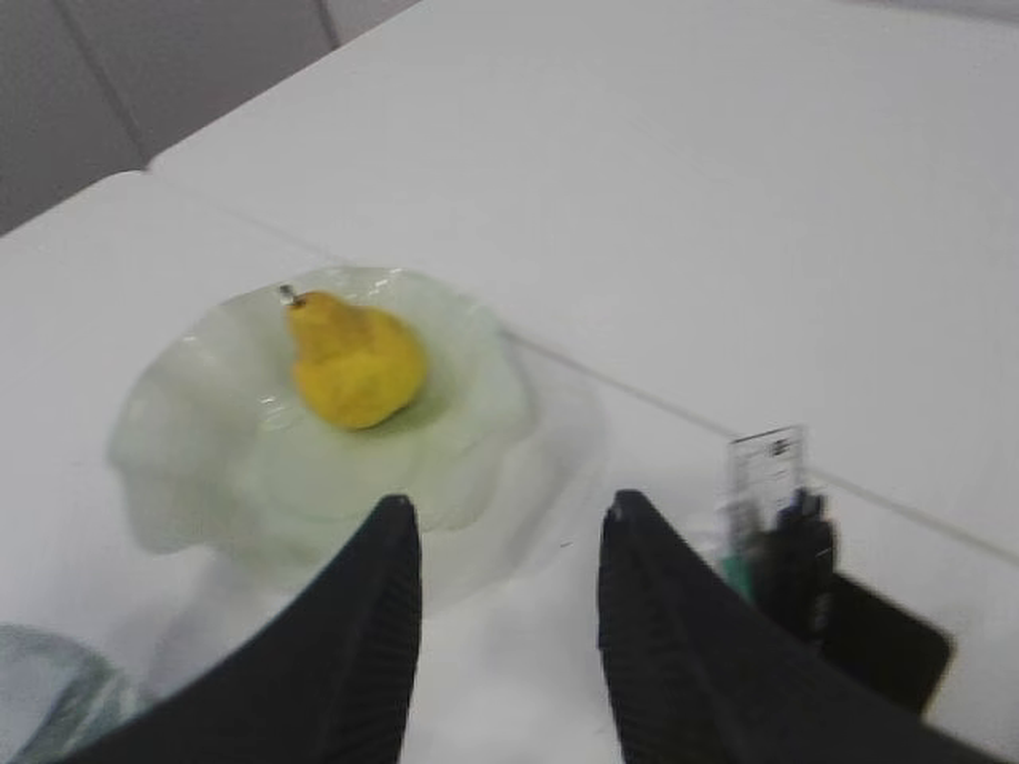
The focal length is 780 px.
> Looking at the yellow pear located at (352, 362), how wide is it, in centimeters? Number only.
7.2
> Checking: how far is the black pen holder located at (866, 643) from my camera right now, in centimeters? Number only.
23.7
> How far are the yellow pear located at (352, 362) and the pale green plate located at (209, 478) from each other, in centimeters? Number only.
10.6
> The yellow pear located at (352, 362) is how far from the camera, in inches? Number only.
16.6
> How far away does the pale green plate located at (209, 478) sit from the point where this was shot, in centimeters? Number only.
43.8
